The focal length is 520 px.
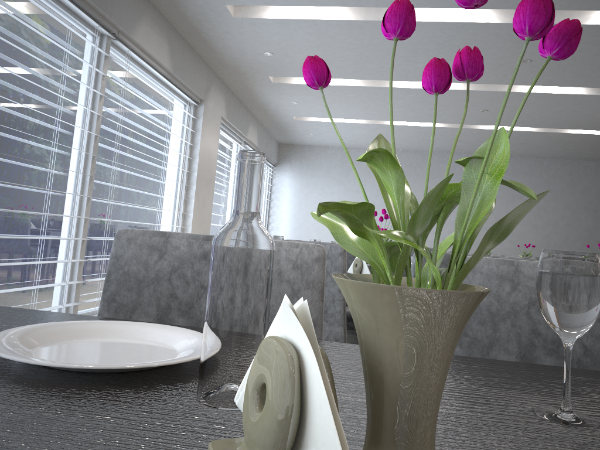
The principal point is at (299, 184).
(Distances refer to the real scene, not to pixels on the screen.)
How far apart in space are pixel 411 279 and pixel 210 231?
6.26m

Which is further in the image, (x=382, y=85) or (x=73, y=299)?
(x=382, y=85)

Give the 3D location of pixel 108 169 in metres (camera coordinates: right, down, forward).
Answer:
(-1.43, -0.11, 3.87)

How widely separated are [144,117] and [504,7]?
282 cm

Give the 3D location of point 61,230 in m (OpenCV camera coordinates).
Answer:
(-1.53, 0.30, 3.34)

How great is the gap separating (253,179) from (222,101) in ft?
18.8

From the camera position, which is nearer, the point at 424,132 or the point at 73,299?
the point at 73,299

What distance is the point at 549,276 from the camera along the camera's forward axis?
0.44 meters

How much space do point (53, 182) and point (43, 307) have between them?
2.54 ft

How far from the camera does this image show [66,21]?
3.24 metres

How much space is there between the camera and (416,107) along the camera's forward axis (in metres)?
6.42

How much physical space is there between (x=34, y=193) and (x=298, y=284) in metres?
2.68

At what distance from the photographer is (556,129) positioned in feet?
23.3

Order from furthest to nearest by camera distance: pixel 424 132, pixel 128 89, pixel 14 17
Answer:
pixel 424 132 → pixel 128 89 → pixel 14 17

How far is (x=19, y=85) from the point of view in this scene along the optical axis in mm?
2855

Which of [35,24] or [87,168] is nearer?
[35,24]

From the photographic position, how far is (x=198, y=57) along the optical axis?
5120 mm

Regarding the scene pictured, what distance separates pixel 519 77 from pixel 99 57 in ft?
12.5

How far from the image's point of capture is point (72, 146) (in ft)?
11.1

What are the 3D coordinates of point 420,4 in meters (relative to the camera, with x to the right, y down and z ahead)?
(0.87, -1.28, 3.71)

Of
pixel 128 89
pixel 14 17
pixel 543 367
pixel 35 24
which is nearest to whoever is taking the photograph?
pixel 543 367

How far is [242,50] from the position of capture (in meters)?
4.91

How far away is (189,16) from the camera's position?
423 centimetres
